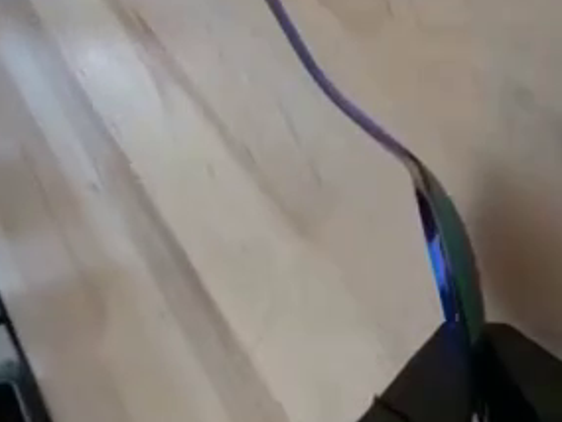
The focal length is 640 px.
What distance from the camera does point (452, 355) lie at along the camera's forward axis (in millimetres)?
85

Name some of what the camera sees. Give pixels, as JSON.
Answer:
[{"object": "thin stem", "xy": [442, 255]}]

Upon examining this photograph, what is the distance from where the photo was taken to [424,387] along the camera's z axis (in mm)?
75

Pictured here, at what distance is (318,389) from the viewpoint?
14.0 centimetres

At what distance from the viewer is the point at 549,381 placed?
74 mm
